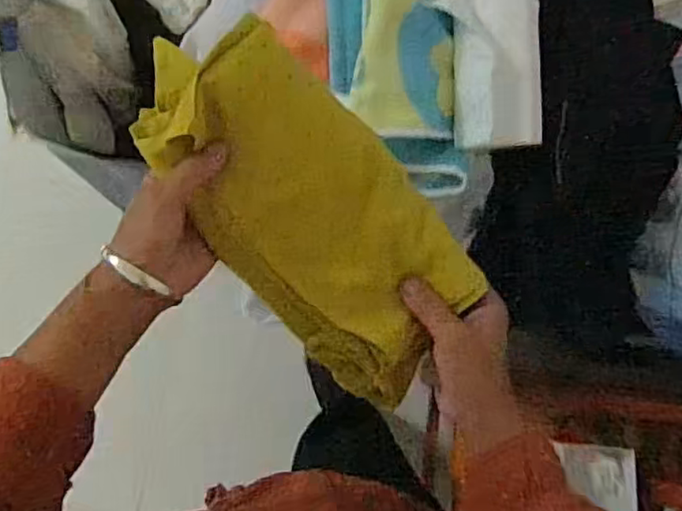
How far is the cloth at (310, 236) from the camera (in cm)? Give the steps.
Edge pixels: (153, 50), (426, 344)
Real size ≈ 27.2 cm
Apparent size = √((426 - 153)² + (344 - 50)²) = 401 px
Focal length ≈ 630 px
Distance = focal length × real size / apparent size = 630 × 27.2 / 401 = 42.7 cm
